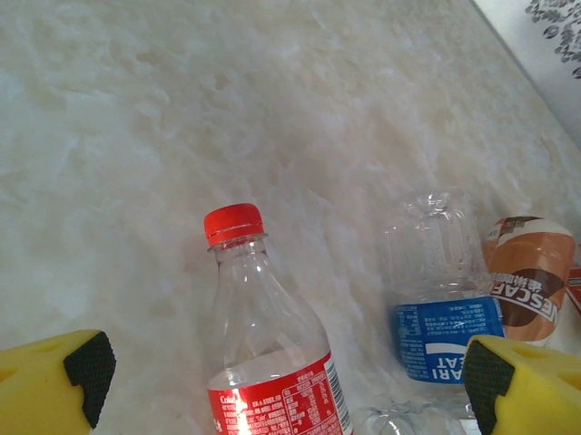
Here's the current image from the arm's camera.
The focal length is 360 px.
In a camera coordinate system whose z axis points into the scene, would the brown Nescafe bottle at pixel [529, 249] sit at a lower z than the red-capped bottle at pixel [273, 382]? no
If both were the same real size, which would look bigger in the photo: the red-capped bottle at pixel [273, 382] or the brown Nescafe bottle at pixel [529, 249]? the red-capped bottle
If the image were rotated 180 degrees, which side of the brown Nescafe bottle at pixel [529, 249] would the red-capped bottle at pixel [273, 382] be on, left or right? right
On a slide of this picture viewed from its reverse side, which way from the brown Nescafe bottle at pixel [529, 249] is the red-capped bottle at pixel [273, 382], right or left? right
